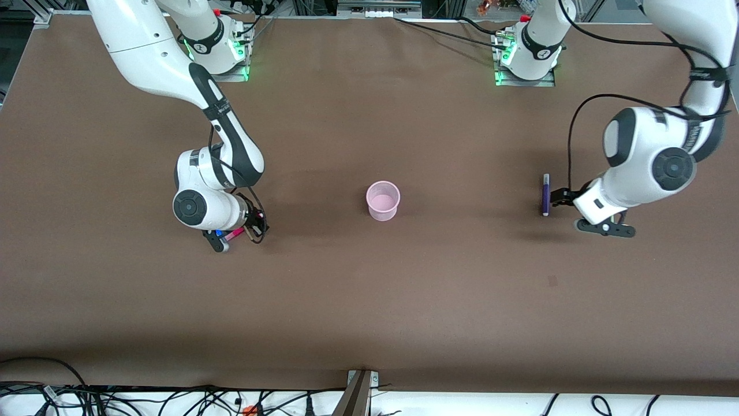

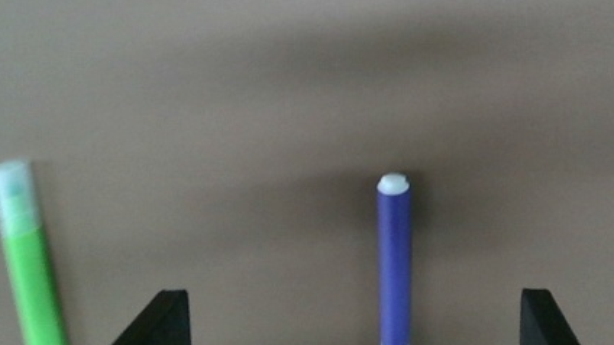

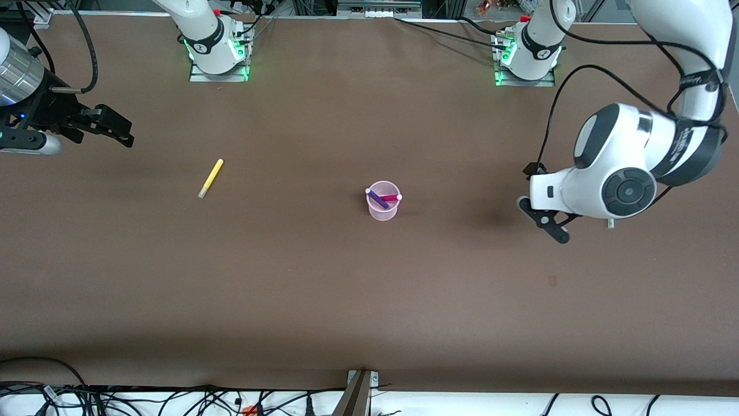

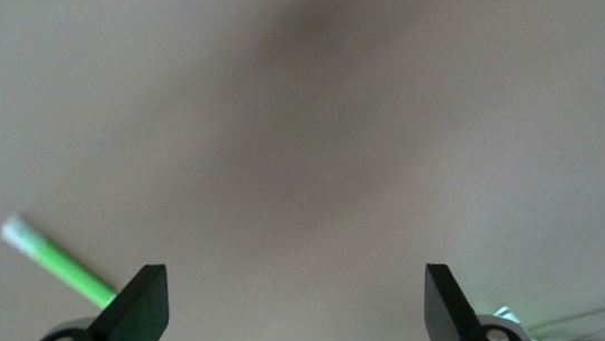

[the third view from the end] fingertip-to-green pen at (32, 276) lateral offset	Left: 174 millimetres.
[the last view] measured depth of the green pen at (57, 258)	412 millimetres.
